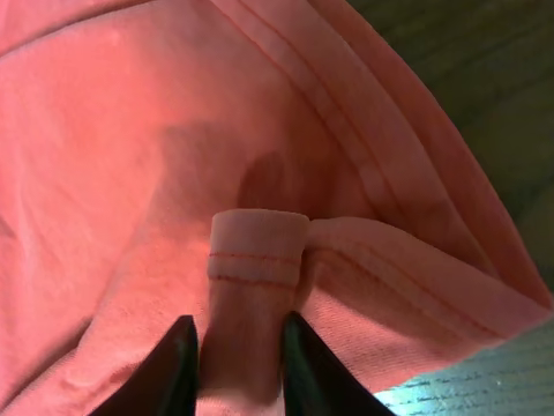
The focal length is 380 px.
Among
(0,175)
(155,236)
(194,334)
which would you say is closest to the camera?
(194,334)

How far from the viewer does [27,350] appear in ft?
0.56

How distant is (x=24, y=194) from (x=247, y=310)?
0.13 metres

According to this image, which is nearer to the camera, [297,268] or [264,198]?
[297,268]

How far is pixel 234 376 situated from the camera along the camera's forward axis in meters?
0.09

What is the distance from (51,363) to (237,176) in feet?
0.43

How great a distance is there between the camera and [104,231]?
0.15 m

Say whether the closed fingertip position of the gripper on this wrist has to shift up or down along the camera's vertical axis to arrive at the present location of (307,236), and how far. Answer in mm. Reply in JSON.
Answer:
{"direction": "up", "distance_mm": 27}

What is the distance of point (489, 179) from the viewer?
11.2 centimetres

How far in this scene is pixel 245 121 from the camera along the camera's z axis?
0.408 ft

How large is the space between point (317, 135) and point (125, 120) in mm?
77

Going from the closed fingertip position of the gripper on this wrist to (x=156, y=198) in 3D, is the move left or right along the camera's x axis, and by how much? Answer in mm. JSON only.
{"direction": "left", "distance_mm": 36}

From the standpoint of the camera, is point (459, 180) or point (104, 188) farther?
point (104, 188)

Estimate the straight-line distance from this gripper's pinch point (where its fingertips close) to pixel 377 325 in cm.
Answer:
3.9

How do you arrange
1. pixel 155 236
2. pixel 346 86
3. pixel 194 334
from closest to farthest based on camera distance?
pixel 194 334 < pixel 346 86 < pixel 155 236

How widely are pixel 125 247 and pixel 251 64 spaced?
0.09 metres

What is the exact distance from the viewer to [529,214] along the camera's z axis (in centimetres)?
11.0

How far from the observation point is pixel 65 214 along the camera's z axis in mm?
155

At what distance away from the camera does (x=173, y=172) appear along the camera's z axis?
0.14 meters

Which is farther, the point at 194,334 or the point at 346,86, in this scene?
the point at 346,86

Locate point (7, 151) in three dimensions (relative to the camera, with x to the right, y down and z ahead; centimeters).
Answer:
(-12.5, -2.6, 16.1)

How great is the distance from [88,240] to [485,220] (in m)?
0.14

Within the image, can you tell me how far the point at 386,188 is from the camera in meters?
0.11

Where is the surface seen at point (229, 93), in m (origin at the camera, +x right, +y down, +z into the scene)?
(-0.016, -0.039, 0.125)

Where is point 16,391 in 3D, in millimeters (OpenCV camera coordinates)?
(-132, 93, 175)

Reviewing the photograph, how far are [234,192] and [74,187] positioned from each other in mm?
76

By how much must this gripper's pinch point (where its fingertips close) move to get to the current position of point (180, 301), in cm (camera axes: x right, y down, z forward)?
(-2.7, 0.2, 4.8)
